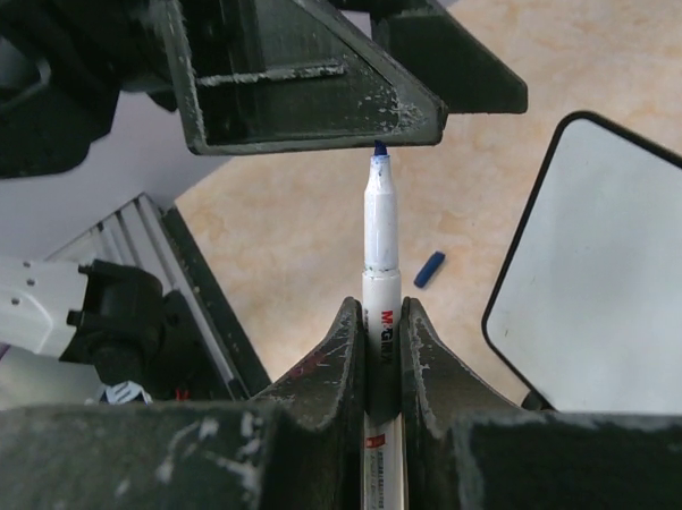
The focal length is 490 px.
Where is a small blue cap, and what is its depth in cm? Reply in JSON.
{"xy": [436, 260], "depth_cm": 49.7}
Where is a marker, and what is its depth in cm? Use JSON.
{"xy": [382, 469], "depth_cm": 11.6}
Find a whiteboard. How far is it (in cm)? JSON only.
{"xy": [676, 306], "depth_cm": 27.7}
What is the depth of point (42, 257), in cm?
67.6
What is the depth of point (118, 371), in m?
0.416
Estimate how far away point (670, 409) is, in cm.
29.3
